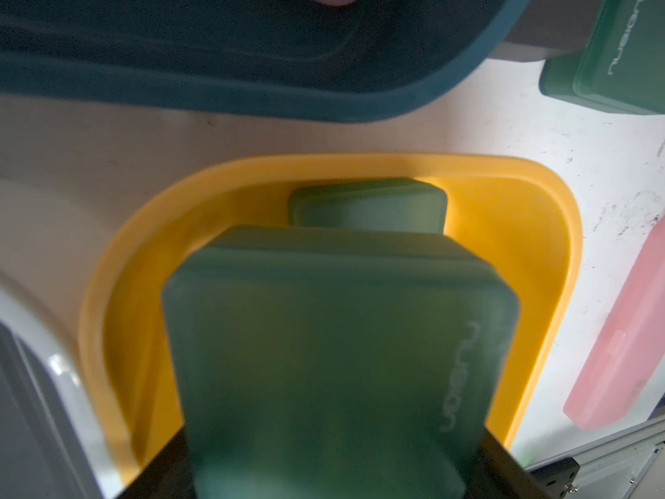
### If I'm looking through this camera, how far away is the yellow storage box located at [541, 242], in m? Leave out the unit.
0.108

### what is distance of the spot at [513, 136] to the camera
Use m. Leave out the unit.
0.156

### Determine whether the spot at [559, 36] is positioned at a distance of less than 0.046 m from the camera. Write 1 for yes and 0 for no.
0

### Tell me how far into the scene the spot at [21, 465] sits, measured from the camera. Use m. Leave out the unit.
0.134

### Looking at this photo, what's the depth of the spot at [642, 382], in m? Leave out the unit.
0.283

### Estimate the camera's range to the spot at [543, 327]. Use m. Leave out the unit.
0.116

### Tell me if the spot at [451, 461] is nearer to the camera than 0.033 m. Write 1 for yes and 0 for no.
0

